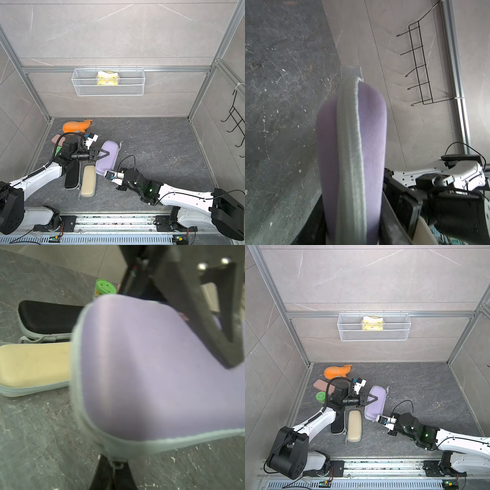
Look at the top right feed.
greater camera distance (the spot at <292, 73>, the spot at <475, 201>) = spot at <292, 73>
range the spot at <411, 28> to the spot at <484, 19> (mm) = 259
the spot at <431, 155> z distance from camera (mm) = 788
